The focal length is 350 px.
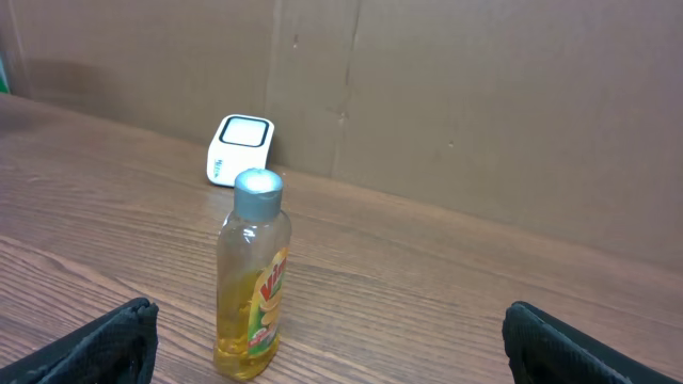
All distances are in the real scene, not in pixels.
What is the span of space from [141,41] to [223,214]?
44.0cm

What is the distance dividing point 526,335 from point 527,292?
1.354ft

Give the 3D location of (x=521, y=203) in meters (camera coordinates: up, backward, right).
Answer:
(-0.022, -0.586, 0.311)

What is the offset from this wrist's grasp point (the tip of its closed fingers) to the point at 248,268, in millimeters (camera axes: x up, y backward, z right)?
(-15, -129, -58)

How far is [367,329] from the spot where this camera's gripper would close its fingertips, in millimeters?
265

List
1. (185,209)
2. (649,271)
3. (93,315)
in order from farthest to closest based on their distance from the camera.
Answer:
(649,271) → (185,209) → (93,315)

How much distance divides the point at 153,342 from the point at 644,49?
644 millimetres

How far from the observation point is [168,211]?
1.523ft

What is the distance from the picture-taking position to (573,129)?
525mm

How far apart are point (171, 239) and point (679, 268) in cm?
77.1

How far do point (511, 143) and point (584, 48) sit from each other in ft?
0.522

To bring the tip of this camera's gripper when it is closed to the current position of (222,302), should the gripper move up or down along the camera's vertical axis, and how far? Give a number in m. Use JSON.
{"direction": "down", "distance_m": 0.043}

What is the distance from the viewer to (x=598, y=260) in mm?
543

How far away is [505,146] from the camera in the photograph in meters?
0.560

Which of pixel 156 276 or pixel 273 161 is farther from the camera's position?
pixel 273 161

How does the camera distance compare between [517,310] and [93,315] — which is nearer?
[517,310]

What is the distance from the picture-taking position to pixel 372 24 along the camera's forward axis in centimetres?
54.5

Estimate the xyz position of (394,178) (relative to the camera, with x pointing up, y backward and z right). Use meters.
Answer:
(0.021, -0.631, 0.102)

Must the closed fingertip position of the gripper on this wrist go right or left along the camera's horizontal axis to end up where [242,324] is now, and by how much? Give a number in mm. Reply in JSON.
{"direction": "left", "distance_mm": 67}

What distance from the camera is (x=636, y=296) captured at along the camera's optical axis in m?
0.471

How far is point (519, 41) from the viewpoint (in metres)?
0.501

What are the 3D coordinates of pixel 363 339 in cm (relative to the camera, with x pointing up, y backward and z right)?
(-14.1, -32.6, 2.4)

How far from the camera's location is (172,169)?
0.584 metres

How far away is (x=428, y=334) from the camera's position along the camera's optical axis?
0.345 metres

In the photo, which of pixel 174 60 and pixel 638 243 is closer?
pixel 638 243

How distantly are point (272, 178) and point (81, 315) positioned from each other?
0.226 m

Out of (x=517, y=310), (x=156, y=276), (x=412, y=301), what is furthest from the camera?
(x=412, y=301)
